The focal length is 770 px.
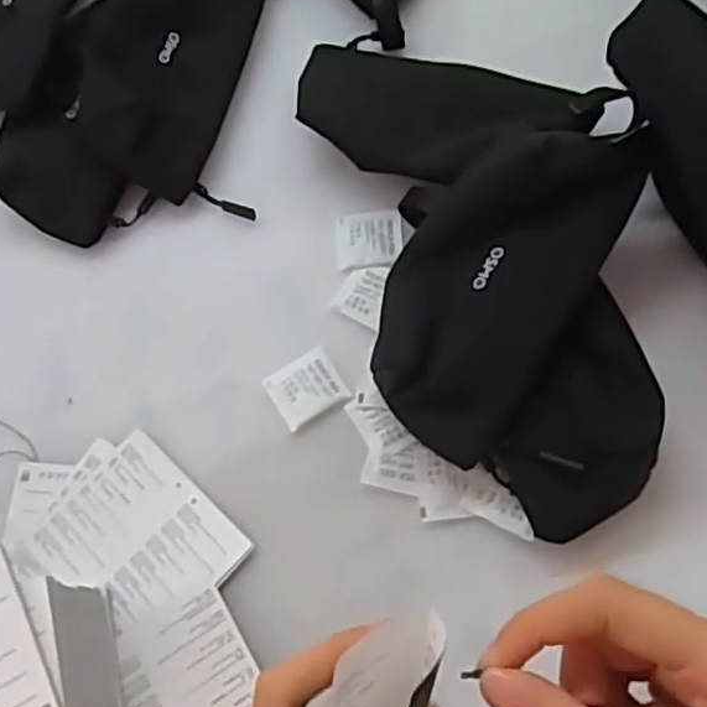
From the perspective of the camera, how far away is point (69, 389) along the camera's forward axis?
0.473 m

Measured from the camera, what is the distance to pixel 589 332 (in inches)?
15.94

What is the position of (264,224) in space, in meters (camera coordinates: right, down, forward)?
(-0.058, -0.084, 0.505)

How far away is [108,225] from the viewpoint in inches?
20.15

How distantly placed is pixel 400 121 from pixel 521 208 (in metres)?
0.130

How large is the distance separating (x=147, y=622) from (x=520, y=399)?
233 mm

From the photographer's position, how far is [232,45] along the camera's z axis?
0.552 metres

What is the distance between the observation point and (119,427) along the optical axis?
0.456 metres

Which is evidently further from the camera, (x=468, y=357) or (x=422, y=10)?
(x=422, y=10)

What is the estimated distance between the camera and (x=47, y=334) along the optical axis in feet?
1.604

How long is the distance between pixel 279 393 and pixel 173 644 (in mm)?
149

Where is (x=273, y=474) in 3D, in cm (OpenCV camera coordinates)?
(-4.6, 6.9, 43.5)

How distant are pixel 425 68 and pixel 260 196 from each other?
149 mm

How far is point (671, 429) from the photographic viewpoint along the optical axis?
1.406 ft

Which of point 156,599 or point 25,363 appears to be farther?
point 25,363

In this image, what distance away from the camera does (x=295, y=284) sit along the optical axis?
48.6 centimetres

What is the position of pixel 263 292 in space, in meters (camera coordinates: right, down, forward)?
(-0.057, -0.038, 0.485)

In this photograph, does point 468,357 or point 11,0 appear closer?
point 468,357

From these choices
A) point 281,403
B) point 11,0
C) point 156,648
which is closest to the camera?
point 156,648

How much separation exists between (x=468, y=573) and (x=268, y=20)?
0.416 metres

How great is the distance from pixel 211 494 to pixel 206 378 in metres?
0.071

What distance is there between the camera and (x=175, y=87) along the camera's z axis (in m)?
0.529

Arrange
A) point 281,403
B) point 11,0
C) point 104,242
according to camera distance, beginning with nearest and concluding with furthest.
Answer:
1. point 281,403
2. point 104,242
3. point 11,0
